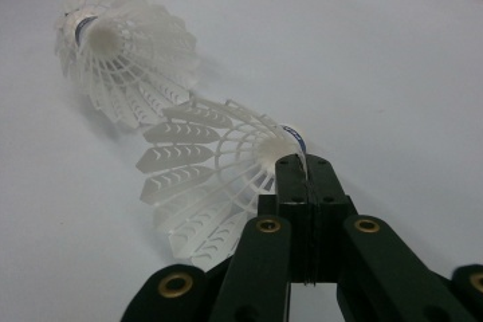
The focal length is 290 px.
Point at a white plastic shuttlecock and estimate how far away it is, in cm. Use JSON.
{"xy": [125, 46], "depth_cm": 17.9}
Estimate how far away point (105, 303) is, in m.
0.113
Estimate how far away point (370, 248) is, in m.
0.063
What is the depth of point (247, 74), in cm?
19.9
